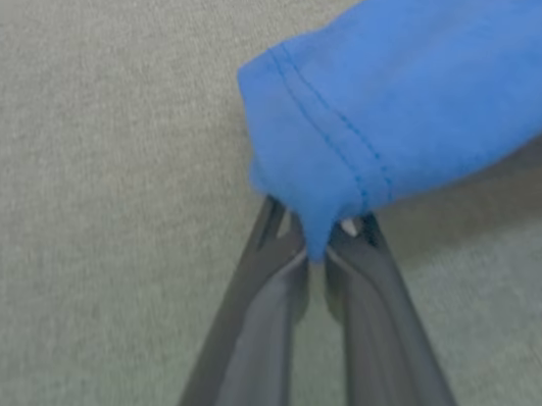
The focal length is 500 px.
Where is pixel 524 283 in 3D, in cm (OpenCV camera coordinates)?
(7.1, 2.3, 14.1)

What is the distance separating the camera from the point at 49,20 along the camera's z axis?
239 millimetres

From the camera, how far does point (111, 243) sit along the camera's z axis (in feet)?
0.536

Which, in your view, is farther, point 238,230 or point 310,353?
point 238,230

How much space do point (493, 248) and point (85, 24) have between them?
20.3 centimetres

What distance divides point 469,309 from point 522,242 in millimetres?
27

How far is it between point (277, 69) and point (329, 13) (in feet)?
0.262

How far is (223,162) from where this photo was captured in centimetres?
17.5

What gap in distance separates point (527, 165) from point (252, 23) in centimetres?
12.8

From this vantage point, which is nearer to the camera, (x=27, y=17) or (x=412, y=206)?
(x=412, y=206)

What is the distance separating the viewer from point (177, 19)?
0.740 feet

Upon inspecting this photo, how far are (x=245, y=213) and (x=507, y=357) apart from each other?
8.5cm

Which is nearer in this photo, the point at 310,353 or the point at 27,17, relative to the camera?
the point at 310,353

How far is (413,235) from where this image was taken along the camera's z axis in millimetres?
152

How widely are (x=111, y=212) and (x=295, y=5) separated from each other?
12.5cm

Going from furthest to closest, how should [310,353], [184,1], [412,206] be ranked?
[184,1] > [412,206] > [310,353]

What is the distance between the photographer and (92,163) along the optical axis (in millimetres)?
182

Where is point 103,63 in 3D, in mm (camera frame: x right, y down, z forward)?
(-72, -60, 212)

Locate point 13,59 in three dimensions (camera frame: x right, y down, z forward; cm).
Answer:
(-11.7, -6.5, 22.3)

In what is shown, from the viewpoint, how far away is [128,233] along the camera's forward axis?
0.165m

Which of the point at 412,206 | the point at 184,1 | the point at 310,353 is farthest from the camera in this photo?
the point at 184,1

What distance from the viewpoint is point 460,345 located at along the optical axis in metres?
0.135

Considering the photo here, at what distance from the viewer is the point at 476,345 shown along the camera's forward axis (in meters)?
0.134
